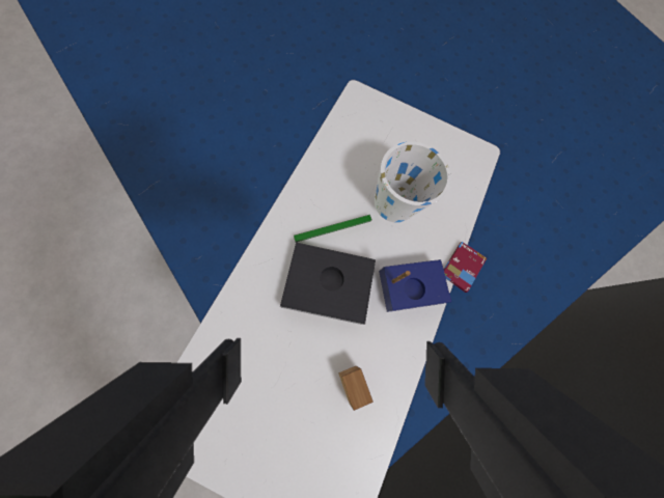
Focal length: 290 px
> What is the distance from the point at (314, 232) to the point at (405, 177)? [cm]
16.2
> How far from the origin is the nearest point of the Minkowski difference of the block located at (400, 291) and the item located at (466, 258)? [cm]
0.7
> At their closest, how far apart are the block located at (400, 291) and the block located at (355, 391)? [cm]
8.3
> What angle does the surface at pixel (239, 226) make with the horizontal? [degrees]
0
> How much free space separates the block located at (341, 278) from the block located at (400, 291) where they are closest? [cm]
1.1
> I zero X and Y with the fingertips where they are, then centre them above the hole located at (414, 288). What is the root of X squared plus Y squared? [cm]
15.2
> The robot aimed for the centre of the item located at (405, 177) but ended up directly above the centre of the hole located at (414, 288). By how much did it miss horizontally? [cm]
14.0
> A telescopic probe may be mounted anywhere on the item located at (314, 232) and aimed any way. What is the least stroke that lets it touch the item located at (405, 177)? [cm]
1.4
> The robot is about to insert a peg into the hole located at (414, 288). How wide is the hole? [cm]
3.0
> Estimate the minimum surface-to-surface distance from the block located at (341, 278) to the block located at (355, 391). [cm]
5.3
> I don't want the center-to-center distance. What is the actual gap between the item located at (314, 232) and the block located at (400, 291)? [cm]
7.6
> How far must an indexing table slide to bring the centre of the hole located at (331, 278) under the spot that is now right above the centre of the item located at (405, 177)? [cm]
16.2
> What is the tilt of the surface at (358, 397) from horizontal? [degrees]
0
